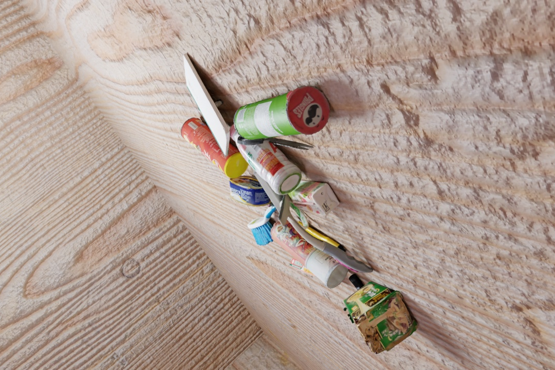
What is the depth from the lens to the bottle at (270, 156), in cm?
98.1
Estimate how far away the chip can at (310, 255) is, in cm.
116.7
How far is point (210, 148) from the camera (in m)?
1.181
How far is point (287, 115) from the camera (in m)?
0.756
